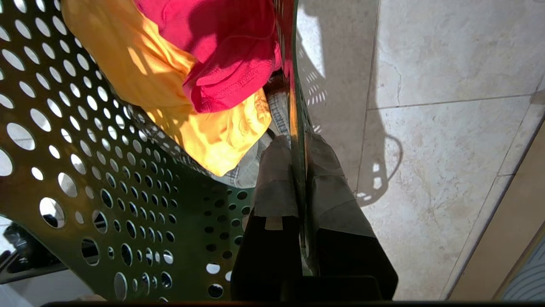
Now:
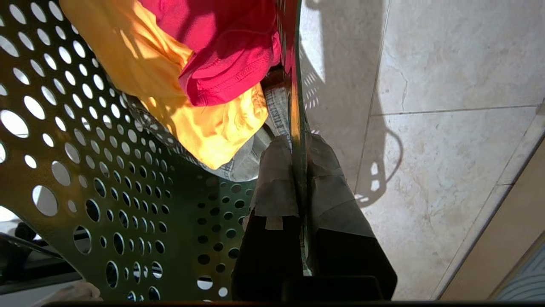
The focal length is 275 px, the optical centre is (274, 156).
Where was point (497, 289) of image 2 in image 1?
[505, 283]
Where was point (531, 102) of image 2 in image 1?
[524, 92]
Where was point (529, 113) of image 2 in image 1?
[523, 102]
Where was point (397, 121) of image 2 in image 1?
[394, 114]
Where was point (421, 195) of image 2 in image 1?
[423, 188]
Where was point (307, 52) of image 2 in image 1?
[306, 51]
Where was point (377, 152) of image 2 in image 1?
[377, 145]
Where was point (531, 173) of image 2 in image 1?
[530, 162]
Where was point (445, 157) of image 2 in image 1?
[443, 148]
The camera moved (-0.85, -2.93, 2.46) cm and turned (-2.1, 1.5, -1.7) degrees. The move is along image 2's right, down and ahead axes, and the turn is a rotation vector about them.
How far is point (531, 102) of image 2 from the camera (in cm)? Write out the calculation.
Match in image 1: (524, 92)
Lens distortion: small
With the camera's turn undone = (524, 92) rotated by (2.1, -1.5, 1.7) degrees = (515, 90)
Shift in x = 515 − 531 = -16 px
Pixels from centre = 515 − 274 = 241 px
Depth = (focal length × move right − pixels from centre × move ahead) ÷ shift = (275 × (-0.85) − 241 × 2.46) ÷ (-16) = (-233.75 − 592.86) ÷ (-16) = -826.61 ÷ (-16) = 51.7 cm
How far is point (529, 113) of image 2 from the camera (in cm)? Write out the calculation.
Match in image 1: (523, 102)
Lens distortion: small
With the camera's turn undone = (523, 102) rotated by (2.1, -1.5, 1.7) degrees = (514, 100)
Shift in x = 514 − 529 = -15 px
Pixels from centre = 514 − 274 = 240 px
Depth = (focal length × move right − pixels from centre × move ahead) ÷ shift = (275 × (-0.85) − 240 × 2.46) ÷ (-15) = (-233.75 − 590.4) ÷ (-15) = -824.15 ÷ (-15) = 54.9 cm
